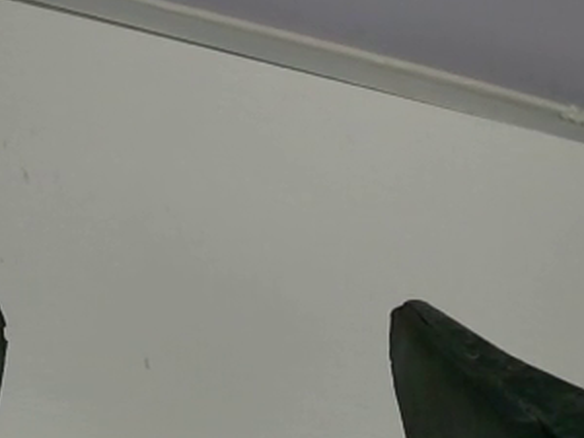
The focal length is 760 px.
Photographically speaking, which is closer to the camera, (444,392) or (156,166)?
(444,392)

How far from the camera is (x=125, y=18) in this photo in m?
0.57

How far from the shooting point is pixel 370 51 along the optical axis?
617 mm

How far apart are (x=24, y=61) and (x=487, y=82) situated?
1.199 feet

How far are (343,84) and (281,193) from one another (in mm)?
115

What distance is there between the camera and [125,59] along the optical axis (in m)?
0.54

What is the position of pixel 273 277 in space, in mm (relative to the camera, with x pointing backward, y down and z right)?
(-497, 38, -13)

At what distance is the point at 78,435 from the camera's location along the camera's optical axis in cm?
41.7

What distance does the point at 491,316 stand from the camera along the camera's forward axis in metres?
0.53

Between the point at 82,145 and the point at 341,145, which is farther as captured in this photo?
the point at 341,145

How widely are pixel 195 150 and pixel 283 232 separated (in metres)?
0.08

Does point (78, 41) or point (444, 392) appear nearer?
point (444, 392)

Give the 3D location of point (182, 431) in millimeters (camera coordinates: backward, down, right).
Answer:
(-435, 123, -64)

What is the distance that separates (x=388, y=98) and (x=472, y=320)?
7.14 inches

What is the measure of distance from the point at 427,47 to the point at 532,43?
0.08 metres

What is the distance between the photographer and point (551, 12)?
570 mm

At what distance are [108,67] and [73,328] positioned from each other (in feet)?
0.64

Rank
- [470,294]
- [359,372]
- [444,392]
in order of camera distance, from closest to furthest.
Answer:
[444,392] < [359,372] < [470,294]

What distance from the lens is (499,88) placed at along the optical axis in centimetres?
63.9

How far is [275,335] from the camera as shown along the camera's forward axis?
0.48 meters

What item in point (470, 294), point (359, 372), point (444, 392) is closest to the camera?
point (444, 392)

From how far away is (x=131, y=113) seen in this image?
522 mm

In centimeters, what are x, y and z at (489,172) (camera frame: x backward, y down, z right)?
(-59.0, -3.5, 14.8)
